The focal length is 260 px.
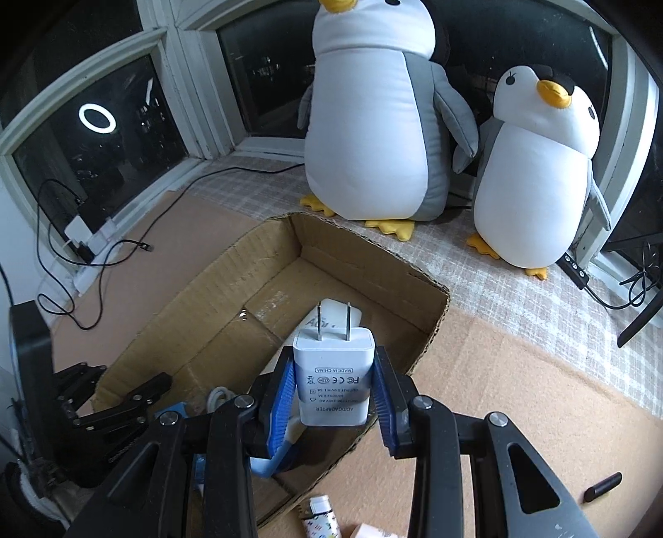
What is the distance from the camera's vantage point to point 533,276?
223 mm

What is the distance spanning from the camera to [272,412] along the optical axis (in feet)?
0.23

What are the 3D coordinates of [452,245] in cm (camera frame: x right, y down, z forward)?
(13.3, -4.7, 26.1)

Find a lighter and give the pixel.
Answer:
[321, 519]

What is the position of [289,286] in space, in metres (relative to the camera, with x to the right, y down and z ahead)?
(-0.042, -0.001, 0.244)

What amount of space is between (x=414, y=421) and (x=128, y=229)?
575mm

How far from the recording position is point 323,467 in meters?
0.15

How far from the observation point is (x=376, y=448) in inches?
6.21

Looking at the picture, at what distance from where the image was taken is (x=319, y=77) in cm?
19.5

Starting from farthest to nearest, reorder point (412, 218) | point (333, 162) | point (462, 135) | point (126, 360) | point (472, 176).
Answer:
1. point (472, 176)
2. point (412, 218)
3. point (333, 162)
4. point (462, 135)
5. point (126, 360)

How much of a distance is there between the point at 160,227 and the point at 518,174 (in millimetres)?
506

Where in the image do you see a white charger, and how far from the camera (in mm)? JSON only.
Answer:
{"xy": [333, 379], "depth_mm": 103}

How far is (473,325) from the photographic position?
201mm

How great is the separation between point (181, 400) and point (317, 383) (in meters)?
0.17

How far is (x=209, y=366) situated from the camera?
0.679 feet

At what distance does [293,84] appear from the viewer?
33.7 centimetres

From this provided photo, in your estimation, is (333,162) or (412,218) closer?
(333,162)

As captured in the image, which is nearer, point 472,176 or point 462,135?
point 462,135

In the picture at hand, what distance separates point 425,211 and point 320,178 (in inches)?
4.76
